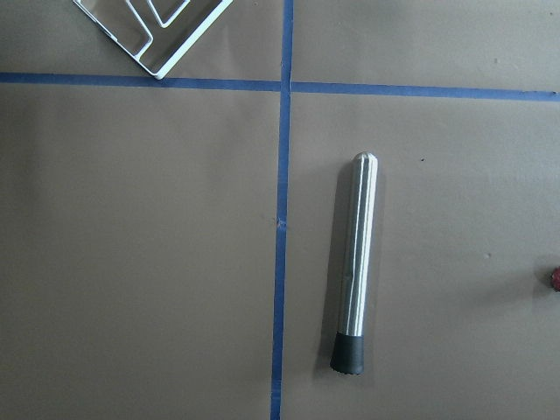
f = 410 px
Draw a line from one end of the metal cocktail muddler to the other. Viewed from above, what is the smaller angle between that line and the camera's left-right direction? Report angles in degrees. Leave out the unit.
85
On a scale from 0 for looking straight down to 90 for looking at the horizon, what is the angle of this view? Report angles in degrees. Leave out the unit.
2
